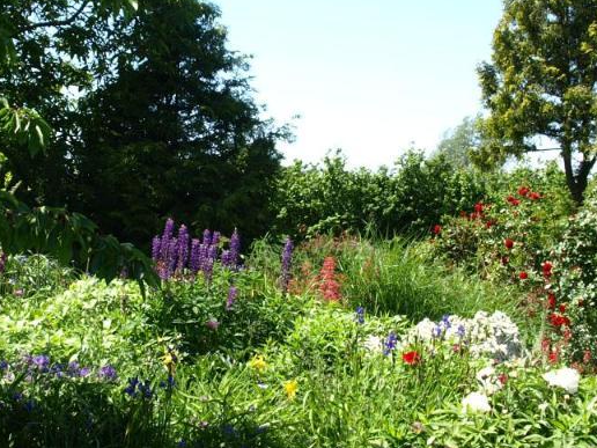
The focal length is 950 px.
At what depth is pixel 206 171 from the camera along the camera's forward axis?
56.4 ft

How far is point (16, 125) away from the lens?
4.42 metres

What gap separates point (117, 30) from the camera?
18897mm

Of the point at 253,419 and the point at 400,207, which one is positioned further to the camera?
the point at 400,207

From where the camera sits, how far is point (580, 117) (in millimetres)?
22089

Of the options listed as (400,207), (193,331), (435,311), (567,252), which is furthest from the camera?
(400,207)

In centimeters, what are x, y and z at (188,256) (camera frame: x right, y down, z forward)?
(-96, 28, 823)

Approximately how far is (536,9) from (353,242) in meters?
13.4

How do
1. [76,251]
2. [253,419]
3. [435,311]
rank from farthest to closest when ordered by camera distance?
[435,311], [253,419], [76,251]

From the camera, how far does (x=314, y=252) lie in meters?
11.0

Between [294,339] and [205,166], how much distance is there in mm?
11326

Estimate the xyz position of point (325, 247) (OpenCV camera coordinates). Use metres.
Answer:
(0.31, 0.27, 11.08)

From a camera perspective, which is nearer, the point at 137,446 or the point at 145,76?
the point at 137,446

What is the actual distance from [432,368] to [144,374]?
1.66m

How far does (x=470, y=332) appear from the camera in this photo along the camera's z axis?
19.7ft

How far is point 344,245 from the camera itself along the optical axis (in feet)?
35.7

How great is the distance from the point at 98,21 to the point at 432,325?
48.1ft

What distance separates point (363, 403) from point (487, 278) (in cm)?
728

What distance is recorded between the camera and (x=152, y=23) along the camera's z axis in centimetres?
1798

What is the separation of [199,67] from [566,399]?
570 inches

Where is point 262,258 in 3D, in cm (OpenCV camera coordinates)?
(-41, 39, 1068)

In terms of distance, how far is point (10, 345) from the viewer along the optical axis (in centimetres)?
537
